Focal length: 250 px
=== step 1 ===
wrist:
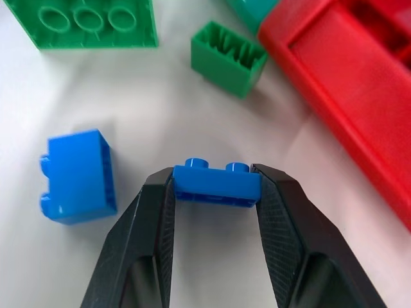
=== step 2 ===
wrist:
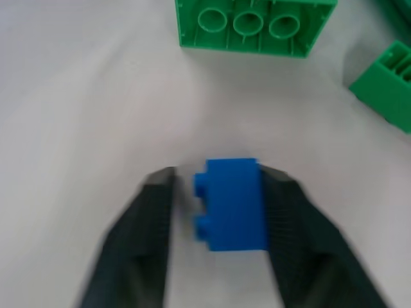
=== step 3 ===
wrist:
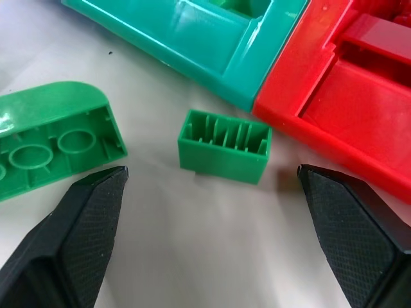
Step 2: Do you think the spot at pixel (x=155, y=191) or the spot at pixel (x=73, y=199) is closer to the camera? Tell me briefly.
The nearer one is the spot at pixel (x=155, y=191).

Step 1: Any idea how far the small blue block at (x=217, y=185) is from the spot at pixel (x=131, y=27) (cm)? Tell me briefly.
It's about 8.6 centimetres.

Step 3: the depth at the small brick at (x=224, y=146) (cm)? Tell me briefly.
Approximately 9.2 centimetres.

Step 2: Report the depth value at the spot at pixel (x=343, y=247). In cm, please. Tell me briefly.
The camera is 6.3 centimetres from the spot at pixel (x=343, y=247).

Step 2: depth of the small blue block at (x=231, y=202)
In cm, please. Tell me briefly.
About 8.6 centimetres.

